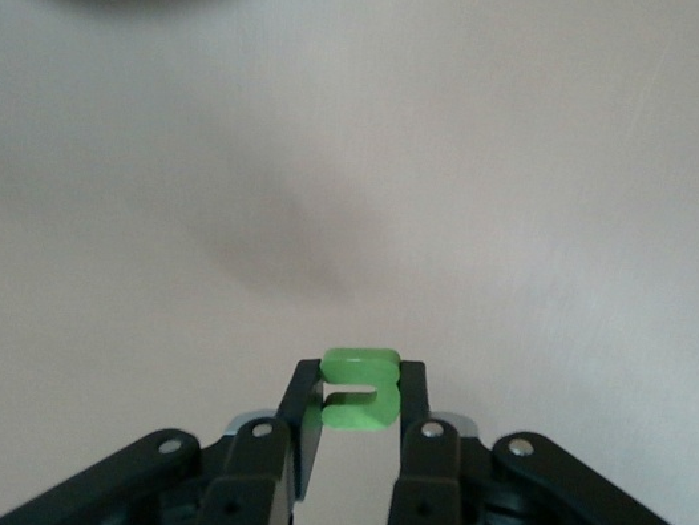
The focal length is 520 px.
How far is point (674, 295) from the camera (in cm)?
23.1
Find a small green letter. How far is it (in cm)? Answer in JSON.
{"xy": [360, 368], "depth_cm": 15.0}
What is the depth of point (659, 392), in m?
0.24
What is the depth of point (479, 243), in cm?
22.5
